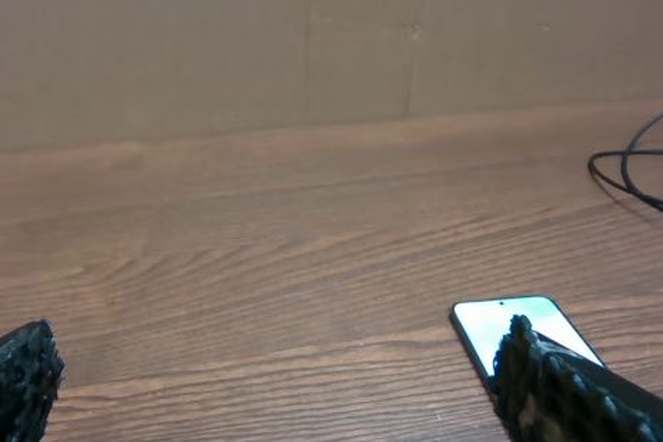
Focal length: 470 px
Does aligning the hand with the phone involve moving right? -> Yes.
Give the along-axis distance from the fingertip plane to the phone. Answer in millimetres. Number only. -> 174
